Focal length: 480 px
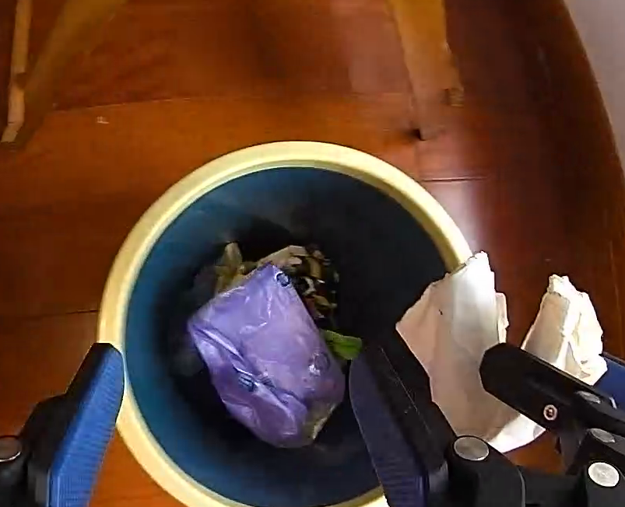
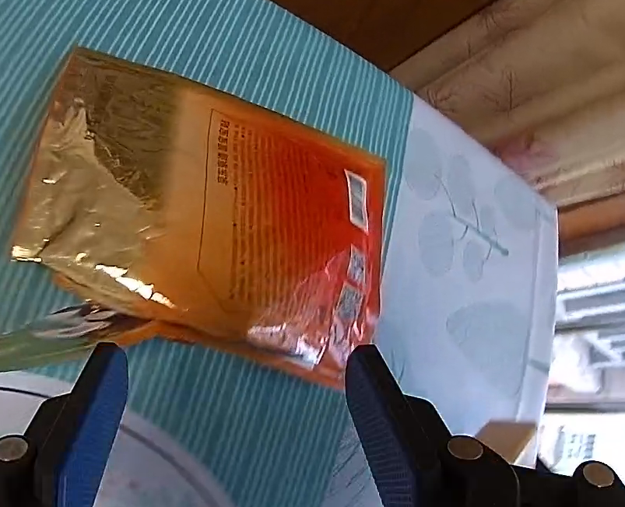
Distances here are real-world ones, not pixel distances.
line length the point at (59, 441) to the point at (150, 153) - 11.2 cm
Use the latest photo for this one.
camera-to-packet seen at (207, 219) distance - 15.8 cm
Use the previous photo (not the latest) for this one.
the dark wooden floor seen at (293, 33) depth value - 55.4 cm
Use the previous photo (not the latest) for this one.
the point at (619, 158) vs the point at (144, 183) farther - the point at (619, 158)
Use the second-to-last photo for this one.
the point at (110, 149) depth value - 47.9 cm
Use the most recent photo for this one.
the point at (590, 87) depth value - 44.2 cm
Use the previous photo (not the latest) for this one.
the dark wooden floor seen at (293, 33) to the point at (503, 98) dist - 31.3 cm
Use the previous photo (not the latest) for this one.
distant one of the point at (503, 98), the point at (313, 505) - the point at (503, 98)
